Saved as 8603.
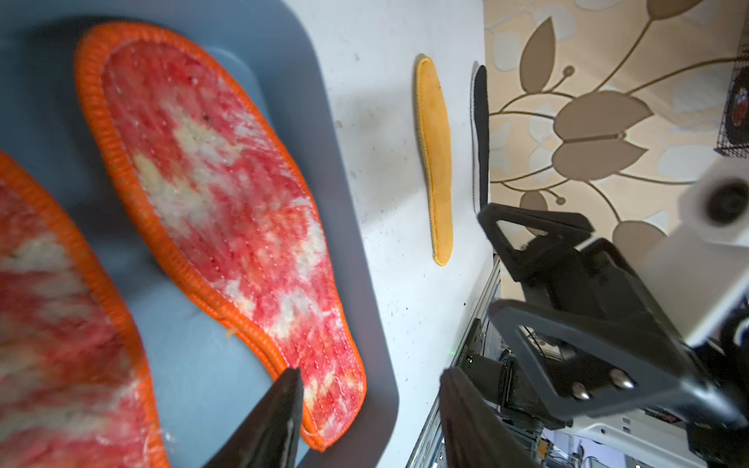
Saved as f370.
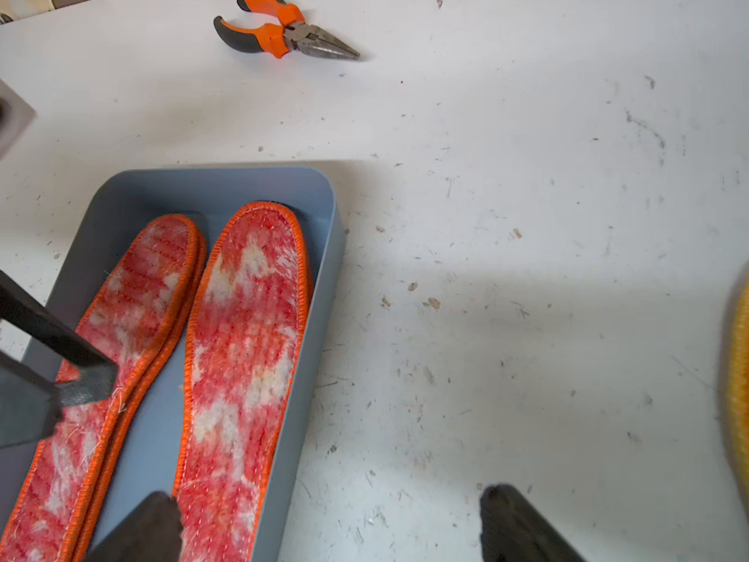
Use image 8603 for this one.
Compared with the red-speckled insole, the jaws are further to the right in the image.
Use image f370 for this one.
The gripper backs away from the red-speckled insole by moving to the right.
